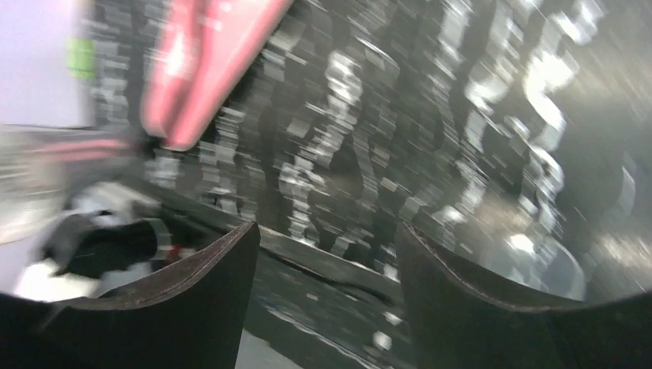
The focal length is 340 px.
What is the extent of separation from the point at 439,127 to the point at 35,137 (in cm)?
33.5

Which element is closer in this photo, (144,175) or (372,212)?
(372,212)

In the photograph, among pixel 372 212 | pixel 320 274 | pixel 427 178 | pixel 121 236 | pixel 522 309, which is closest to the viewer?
pixel 522 309

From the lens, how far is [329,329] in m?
0.385

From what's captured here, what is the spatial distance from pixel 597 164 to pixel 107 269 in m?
0.530

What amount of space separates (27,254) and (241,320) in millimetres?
773

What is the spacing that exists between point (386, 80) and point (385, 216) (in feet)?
0.416

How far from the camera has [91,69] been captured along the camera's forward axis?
0.620 m

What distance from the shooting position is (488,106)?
267 millimetres

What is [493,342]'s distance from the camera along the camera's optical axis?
61 mm

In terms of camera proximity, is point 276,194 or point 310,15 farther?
point 276,194

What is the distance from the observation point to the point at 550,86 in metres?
0.242

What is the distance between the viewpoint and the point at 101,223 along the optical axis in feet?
1.481

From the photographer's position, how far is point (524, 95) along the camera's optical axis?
252 mm

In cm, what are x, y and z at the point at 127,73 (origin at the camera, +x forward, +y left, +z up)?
(55.1, 32.0, 18.0)

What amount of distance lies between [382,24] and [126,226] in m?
0.419

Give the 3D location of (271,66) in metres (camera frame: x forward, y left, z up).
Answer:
(0.384, 0.061, 0.132)

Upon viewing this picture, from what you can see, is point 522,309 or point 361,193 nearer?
point 522,309

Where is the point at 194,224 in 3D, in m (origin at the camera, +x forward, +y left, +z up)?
(0.503, 0.194, -0.059)

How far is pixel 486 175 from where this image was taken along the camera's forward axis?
273 mm

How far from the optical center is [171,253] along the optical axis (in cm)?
51.7

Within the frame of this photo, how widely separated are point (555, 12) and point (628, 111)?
3.31 inches

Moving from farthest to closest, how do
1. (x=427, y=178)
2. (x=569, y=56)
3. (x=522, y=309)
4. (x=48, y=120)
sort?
(x=48, y=120), (x=427, y=178), (x=569, y=56), (x=522, y=309)
